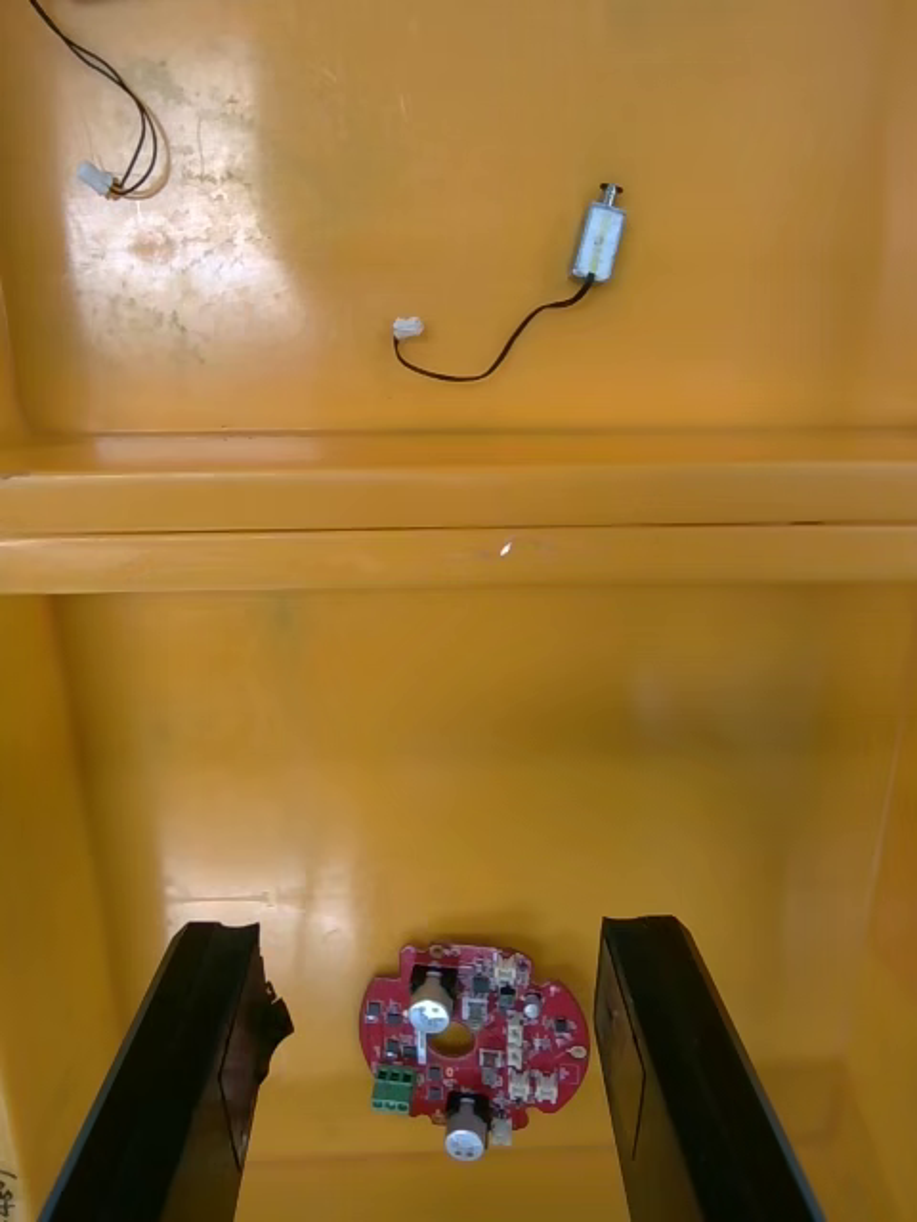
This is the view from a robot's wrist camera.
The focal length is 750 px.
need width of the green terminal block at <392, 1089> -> About 1.4 cm across.
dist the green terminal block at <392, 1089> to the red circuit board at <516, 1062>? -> Looks like 5.1 cm.
